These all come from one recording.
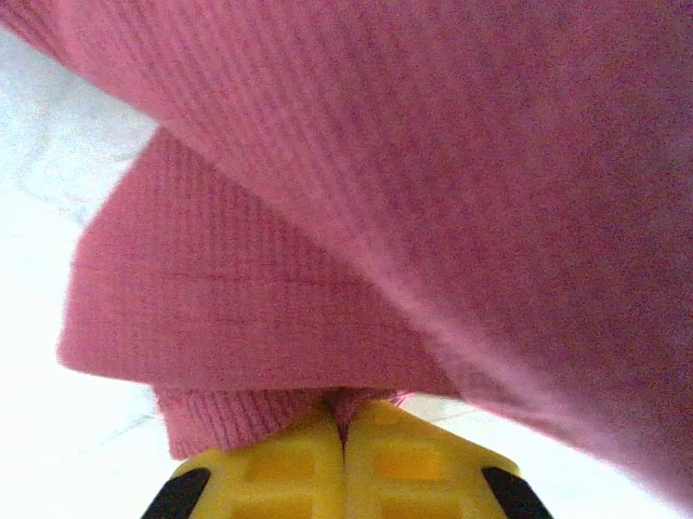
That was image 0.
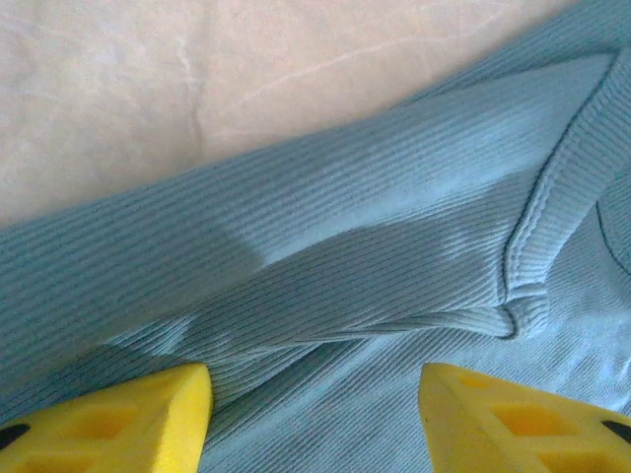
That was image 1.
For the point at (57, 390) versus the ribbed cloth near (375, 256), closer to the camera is the point at (57, 390).
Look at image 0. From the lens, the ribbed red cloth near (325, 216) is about 6 centimetres away.
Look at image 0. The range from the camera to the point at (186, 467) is 6 centimetres.
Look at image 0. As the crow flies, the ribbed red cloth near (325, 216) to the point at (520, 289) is 3 centimetres.
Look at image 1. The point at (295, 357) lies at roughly 10 centimetres from the camera.
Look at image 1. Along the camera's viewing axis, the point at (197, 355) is 9 centimetres out.
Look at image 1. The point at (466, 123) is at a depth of 10 centimetres.
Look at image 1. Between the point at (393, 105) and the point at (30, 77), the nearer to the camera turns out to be the point at (30, 77).
